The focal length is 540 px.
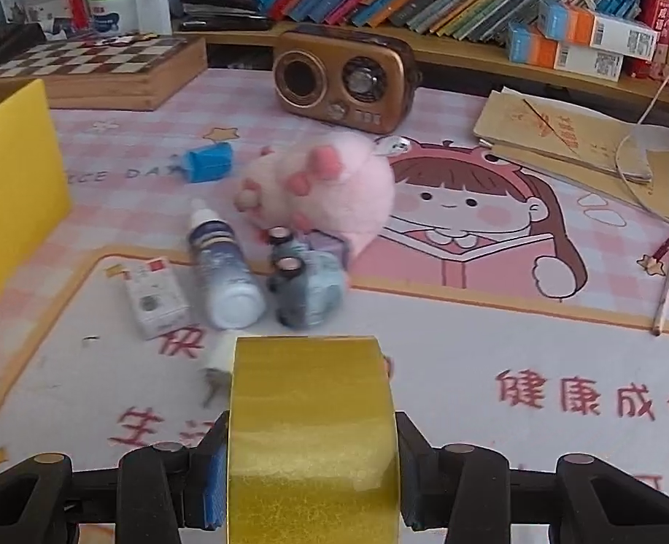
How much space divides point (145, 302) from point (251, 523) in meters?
0.230

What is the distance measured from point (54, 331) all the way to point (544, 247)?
352 mm

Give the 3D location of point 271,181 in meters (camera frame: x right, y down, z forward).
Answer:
(-0.042, -0.061, 0.360)

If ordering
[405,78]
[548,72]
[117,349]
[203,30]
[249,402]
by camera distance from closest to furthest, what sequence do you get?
1. [249,402]
2. [117,349]
3. [405,78]
4. [548,72]
5. [203,30]

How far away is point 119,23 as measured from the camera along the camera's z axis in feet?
2.350

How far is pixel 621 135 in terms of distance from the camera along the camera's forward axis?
53.0 cm

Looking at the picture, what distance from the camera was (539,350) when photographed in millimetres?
315

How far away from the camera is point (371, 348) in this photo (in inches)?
5.56

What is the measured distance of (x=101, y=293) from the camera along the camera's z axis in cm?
34.2

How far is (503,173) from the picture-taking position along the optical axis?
473 mm

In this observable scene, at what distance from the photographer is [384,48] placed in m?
0.465

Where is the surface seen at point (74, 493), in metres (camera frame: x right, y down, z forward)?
(-0.044, 0.038, 0.080)

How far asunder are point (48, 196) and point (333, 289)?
244 mm

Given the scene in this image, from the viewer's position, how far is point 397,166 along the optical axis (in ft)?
1.559

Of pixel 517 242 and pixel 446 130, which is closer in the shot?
pixel 517 242

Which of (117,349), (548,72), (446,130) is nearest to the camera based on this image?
(117,349)

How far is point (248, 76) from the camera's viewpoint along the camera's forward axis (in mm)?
638

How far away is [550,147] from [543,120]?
0.198 ft

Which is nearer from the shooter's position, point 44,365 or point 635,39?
point 44,365

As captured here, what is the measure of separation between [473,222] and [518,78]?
318 millimetres

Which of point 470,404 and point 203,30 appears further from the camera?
point 203,30

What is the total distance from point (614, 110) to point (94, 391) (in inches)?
25.18

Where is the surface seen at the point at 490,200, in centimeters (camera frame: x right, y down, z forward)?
(12.9, -6.0, 43.8)
